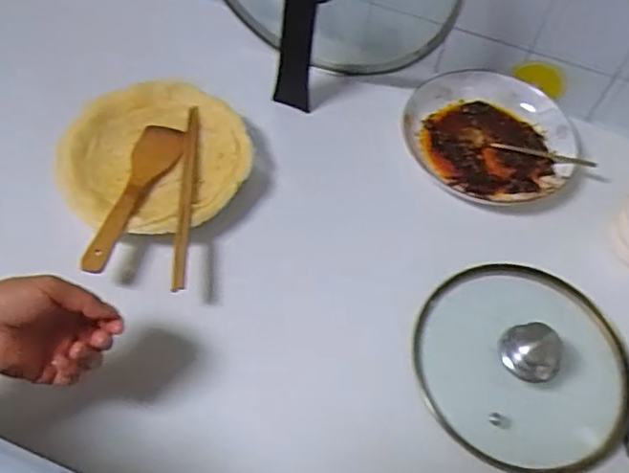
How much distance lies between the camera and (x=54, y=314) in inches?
17.65

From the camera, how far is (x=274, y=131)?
757 mm

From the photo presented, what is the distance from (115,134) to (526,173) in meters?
0.457

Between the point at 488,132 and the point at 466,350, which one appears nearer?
the point at 466,350

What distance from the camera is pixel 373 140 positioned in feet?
2.310

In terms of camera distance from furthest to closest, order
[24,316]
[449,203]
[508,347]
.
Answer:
[449,203], [508,347], [24,316]

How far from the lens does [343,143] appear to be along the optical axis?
0.712 m

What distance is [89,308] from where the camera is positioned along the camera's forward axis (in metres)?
0.462

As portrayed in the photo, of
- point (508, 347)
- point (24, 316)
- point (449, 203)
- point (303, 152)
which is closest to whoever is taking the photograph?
point (24, 316)

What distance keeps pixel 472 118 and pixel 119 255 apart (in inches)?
17.20

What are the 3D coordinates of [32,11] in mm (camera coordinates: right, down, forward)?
(-431, -344, 942)

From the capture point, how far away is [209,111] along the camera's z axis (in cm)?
67.0

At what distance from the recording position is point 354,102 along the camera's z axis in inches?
29.10

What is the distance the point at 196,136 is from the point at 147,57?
323 millimetres

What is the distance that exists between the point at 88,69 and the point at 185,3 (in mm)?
237

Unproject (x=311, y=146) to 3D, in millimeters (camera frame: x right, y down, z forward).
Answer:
(-4, -108, 734)

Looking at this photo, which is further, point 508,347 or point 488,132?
point 488,132

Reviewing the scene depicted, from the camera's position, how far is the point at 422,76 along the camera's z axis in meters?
0.750

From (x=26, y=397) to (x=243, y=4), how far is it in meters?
0.524

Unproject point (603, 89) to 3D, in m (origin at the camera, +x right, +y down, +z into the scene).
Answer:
(0.342, -0.173, 0.726)

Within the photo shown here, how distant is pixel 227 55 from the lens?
0.813 meters

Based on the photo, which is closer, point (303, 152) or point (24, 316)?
point (24, 316)

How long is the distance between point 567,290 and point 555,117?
0.223 meters
